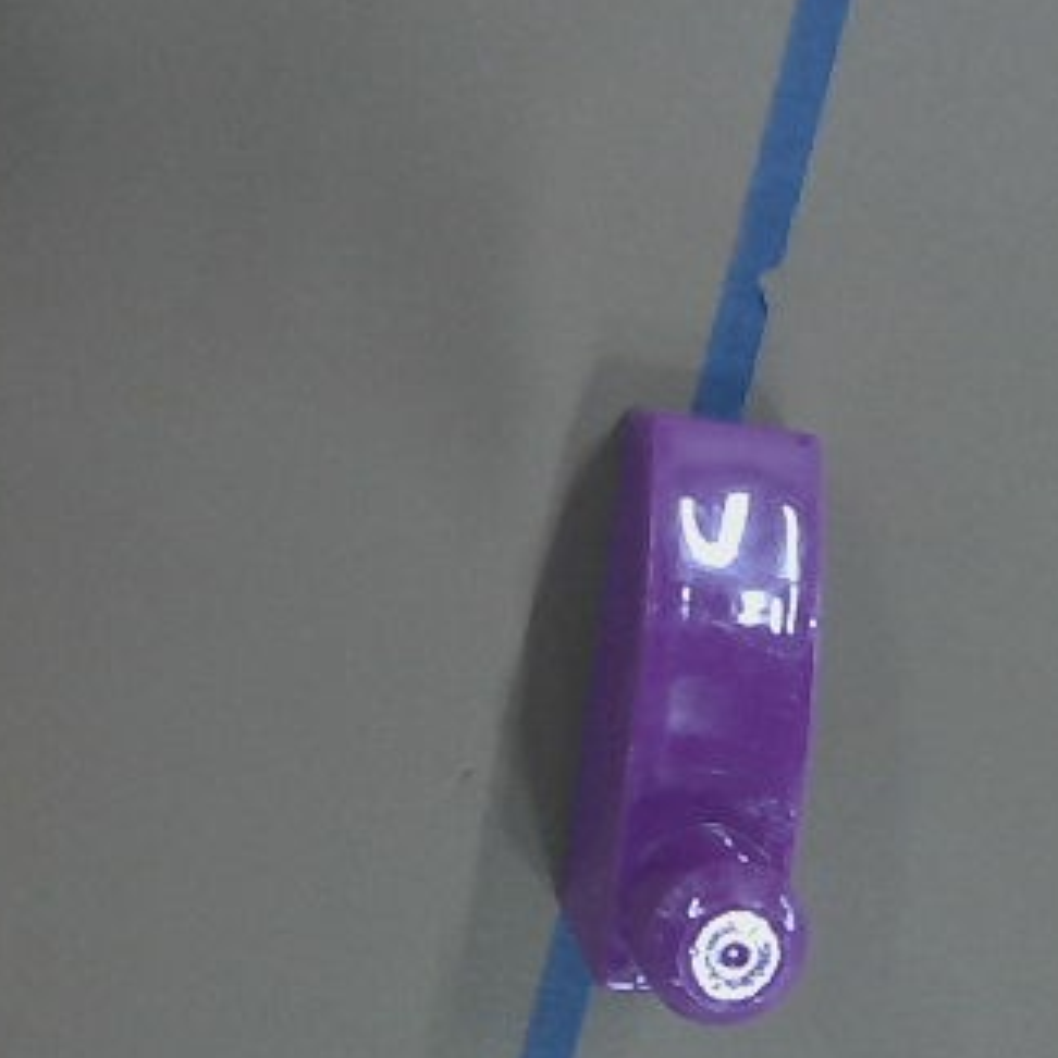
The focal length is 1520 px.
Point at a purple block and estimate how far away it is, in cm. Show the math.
Pixel: (687, 915)
Endpoints: (680, 1013), (705, 419)
Size in the image = √((705 − 680)² + (1013 − 419)²) = 595 px
Actual size ≈ 9.5 cm
Distance from the camera = focal length × actual size / size in the image = 1520 × 9.5 / 595 = 24.3 cm
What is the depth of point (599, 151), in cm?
26.8
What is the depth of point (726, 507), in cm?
25.2
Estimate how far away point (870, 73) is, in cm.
27.7
